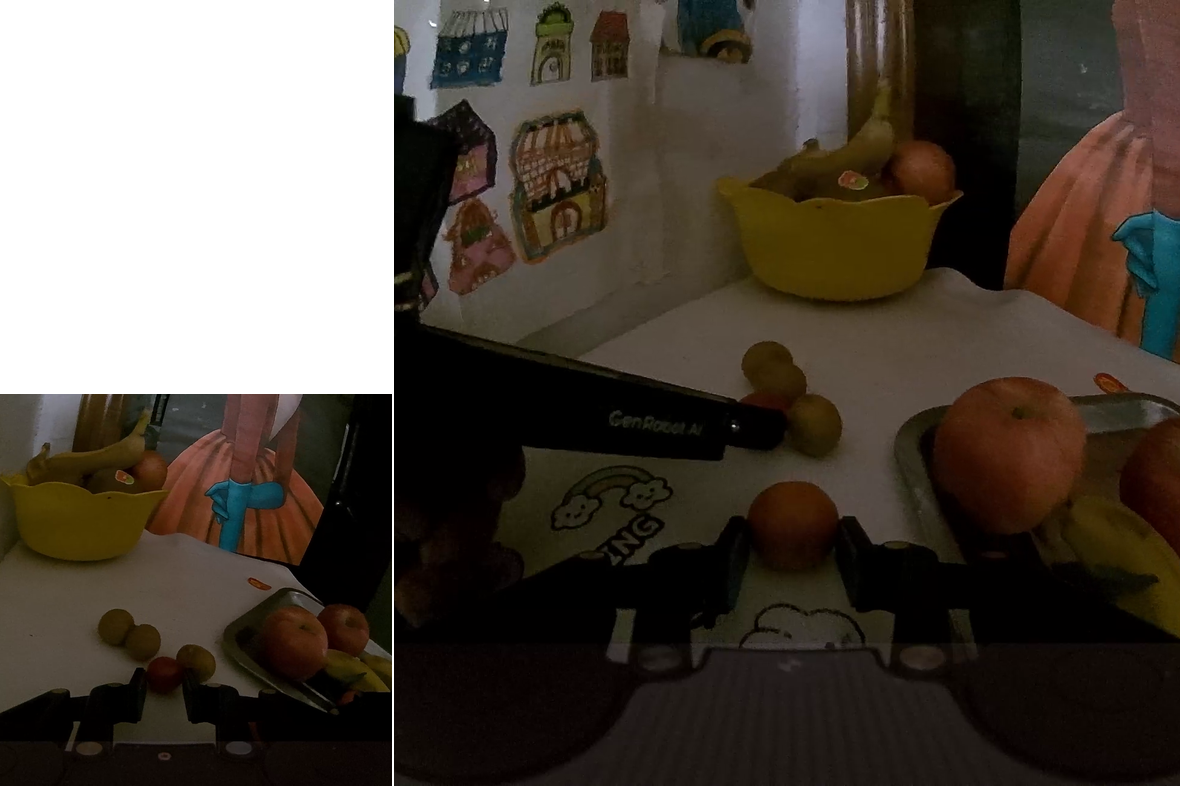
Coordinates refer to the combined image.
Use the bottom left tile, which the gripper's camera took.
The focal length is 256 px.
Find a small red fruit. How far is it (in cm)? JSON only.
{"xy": [165, 673], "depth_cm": 15.0}
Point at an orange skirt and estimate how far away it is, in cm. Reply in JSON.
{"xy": [199, 504], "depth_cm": 65.8}
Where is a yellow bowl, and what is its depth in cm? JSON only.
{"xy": [80, 522], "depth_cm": 23.7}
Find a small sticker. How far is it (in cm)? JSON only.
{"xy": [259, 583], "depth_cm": 37.6}
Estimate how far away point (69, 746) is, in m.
0.059
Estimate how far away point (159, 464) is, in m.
0.284
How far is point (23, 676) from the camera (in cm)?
15.3
